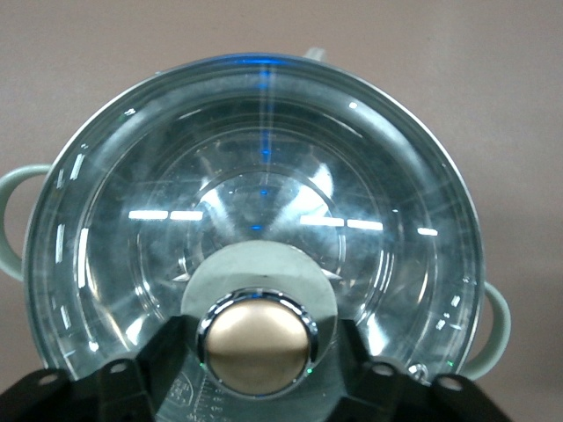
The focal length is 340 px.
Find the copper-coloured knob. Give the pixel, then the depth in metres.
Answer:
(259, 340), 0.122 metres

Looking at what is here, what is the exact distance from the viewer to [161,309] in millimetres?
213

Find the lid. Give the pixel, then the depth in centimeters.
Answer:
(264, 176), 20.5 centimeters

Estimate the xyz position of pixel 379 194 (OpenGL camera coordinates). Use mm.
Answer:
(54, 11, -194)

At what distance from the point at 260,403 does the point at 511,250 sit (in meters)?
0.273

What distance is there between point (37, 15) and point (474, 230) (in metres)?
0.366

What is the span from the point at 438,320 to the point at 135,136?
18.9 cm

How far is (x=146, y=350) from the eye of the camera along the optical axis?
0.123 meters

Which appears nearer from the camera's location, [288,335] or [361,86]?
[288,335]

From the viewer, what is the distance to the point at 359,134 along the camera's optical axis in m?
0.181

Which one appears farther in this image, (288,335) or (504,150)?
(504,150)

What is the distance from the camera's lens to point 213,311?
0.123 meters

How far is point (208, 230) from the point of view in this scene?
0.687 ft

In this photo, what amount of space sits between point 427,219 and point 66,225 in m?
0.193

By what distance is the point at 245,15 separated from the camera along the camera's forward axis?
287 millimetres

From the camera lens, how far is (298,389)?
0.186m

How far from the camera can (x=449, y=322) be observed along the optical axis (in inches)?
7.07

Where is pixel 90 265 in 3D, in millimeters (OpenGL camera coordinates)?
(-109, -29, -190)

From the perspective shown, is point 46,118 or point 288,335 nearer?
point 288,335
